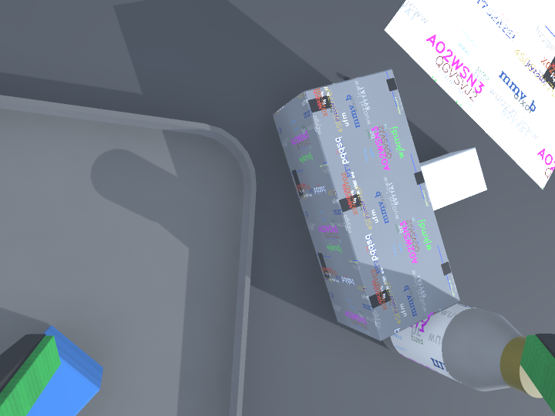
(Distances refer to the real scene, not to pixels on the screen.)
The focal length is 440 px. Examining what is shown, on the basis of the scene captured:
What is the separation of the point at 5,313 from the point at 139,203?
0.101 meters

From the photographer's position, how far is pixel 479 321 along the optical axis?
26.9 cm

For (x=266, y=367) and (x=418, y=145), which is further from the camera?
(x=418, y=145)

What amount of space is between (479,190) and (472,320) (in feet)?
0.394

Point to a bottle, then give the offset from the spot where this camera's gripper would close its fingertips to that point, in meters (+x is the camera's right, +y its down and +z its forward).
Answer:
(468, 348), offset (0.111, 0.053, 0.168)

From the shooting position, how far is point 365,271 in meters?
0.277

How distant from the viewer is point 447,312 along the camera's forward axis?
11.50 inches

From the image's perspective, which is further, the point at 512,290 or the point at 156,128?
the point at 512,290

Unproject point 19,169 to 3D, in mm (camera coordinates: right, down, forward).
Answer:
(-156, -23, 268)

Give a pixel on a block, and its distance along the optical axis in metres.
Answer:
(68, 380), 0.235 metres

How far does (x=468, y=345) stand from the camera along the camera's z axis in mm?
264

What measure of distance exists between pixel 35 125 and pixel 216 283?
0.499ft

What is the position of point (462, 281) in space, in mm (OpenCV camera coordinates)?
(157, 63, 377)

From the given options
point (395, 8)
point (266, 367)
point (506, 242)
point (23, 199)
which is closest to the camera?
point (23, 199)

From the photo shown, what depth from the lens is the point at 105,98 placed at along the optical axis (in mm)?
289

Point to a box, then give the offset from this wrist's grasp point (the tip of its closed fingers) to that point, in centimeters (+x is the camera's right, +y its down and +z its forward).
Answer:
(366, 204), offset (5.4, -3.2, 18.4)

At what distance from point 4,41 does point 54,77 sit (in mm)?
34

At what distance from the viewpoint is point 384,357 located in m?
0.349

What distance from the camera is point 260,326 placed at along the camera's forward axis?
1.041 feet

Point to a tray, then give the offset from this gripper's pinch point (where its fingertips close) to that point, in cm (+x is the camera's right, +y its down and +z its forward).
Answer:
(129,251), offset (-9.8, -0.2, 19.2)

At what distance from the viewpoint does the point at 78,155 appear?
0.279m
